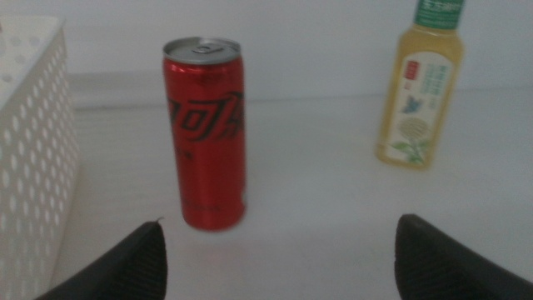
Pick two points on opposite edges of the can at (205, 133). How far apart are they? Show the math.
Real size ≈ 5.1 cm
Edges: (173, 135), (244, 132)
Size in pixels = sqrt((244 - 173)^2 + (135 - 132)^2) = 71 px
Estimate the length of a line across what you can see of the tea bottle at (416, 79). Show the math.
Real size ≈ 5.7 cm
Edges: (393, 75), (453, 87)
Size in pixels = sqrt((453 - 393)^2 + (87 - 75)^2) = 61 px
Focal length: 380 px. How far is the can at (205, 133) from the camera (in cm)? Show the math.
Depth = focal length * real size / size in pixels = 380 * 5.1 / 71 = 27.3 cm
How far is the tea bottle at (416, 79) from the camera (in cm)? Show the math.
Depth = focal length * real size / size in pixels = 380 * 5.7 / 61 = 35.5 cm
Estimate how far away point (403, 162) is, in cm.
41.4
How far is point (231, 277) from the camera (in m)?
0.28
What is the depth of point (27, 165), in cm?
24.1
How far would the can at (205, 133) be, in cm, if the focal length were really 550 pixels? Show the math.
Depth = focal length * real size / size in pixels = 550 * 5.1 / 71 = 39.5 cm
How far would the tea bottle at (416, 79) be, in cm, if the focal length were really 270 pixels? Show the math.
Depth = focal length * real size / size in pixels = 270 * 5.7 / 61 = 25.2 cm
